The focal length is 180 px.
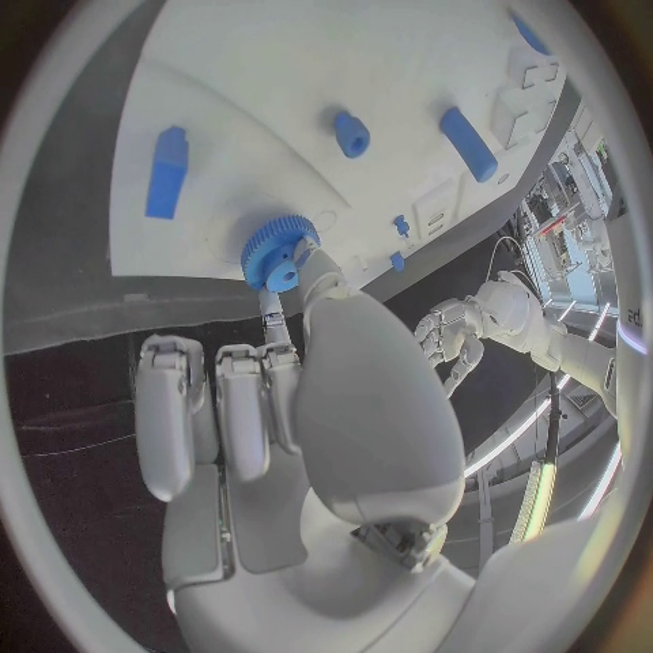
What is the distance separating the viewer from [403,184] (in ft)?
0.440

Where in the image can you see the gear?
[279, 250]

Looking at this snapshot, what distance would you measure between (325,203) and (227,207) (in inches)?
2.86

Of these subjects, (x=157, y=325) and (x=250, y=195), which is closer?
(x=250, y=195)

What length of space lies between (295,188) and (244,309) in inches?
7.08

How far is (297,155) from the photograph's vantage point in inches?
3.34

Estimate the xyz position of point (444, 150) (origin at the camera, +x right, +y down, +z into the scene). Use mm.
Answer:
(104, -117, 105)

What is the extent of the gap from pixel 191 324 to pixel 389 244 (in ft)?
0.957

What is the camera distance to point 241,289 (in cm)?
20.1

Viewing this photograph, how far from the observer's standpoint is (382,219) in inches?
7.20

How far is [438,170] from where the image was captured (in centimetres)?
12.9

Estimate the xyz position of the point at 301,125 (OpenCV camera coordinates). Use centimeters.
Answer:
(-0.8, -7.2, 6.4)

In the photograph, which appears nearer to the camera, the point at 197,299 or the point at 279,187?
the point at 279,187

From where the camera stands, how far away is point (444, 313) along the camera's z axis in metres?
0.276

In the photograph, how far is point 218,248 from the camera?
12.1cm

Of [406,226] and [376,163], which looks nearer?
[376,163]

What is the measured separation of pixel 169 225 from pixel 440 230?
0.349 m

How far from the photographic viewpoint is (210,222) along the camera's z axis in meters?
0.098
